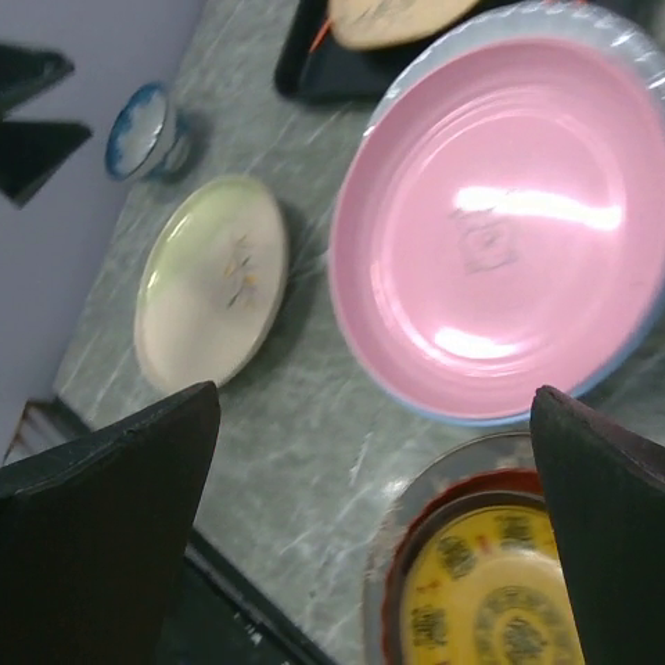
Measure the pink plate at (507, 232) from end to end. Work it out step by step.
Real size ≈ 19.1 cm
Edge pixels: (418, 409), (596, 52)
Size in pixels = √((596 − 418)² + (409 − 52)²) = 399 px
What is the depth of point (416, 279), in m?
0.33
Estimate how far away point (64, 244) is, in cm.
69.1
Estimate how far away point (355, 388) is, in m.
0.41
